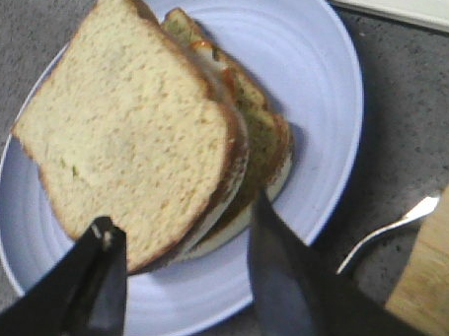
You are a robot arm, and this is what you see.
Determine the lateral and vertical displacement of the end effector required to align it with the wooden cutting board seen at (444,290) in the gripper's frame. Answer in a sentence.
In the plane at right angles to the fingers, the tool must move to align with the wooden cutting board by 9.2 centimetres right and 4.8 centimetres down.

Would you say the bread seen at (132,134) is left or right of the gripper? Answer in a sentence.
To reach the bread seen at (132,134), the hand has to go left.

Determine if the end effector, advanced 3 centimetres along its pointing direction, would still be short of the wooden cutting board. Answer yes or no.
Yes.

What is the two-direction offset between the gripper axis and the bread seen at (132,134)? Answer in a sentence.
The alignment correction needed for the bread seen at (132,134) in the tool frame is 2.4 centimetres left and 2.1 centimetres down.

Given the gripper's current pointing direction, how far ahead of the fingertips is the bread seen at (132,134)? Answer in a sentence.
The along-axis distance from the fingertips to the bread seen at (132,134) works out to 12.1 centimetres.

